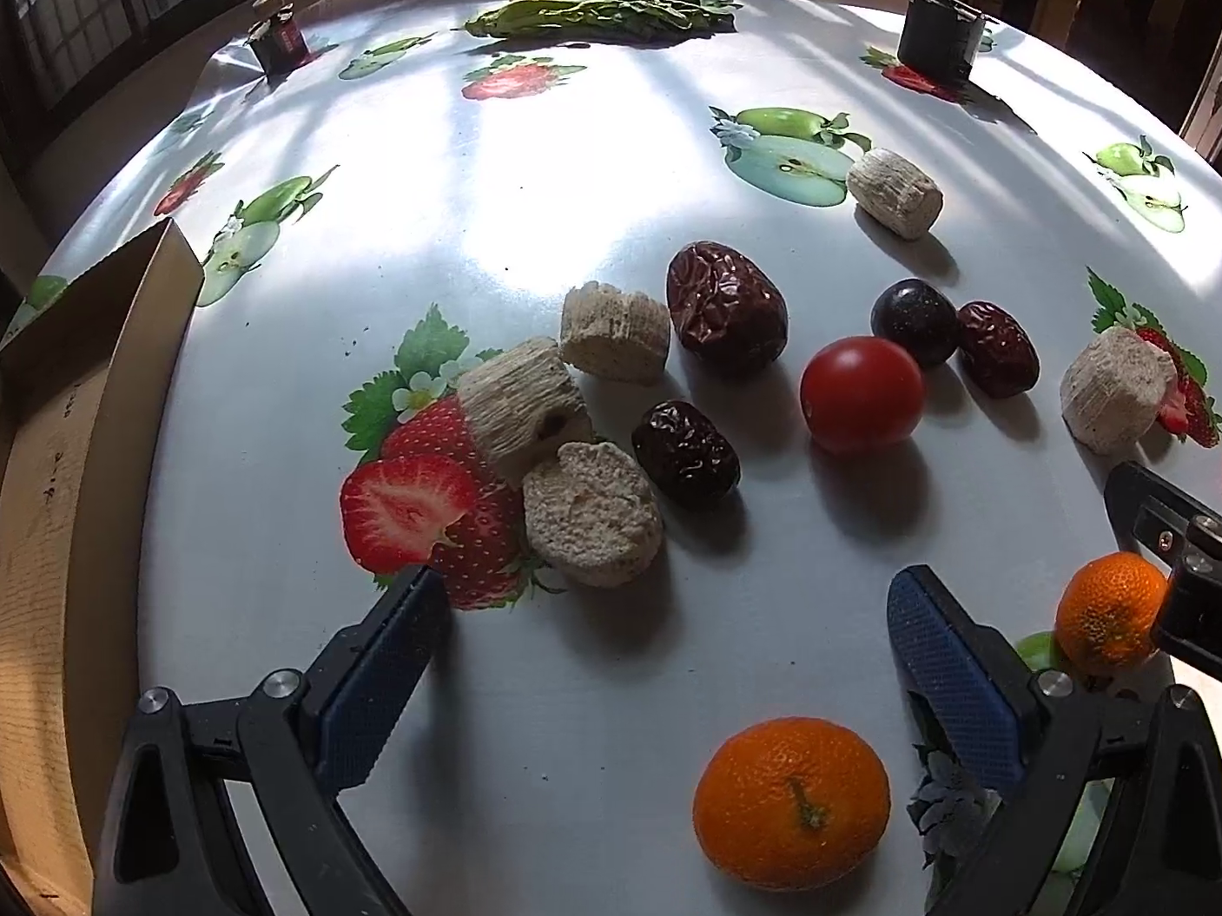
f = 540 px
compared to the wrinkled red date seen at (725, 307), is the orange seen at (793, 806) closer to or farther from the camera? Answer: closer
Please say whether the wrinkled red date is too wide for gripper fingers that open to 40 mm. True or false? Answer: false
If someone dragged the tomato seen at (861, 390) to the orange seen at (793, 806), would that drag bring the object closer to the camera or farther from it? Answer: closer
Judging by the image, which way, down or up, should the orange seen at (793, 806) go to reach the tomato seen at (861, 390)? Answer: up
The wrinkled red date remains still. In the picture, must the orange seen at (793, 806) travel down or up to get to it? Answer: up
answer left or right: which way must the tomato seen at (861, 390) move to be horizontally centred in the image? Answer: left
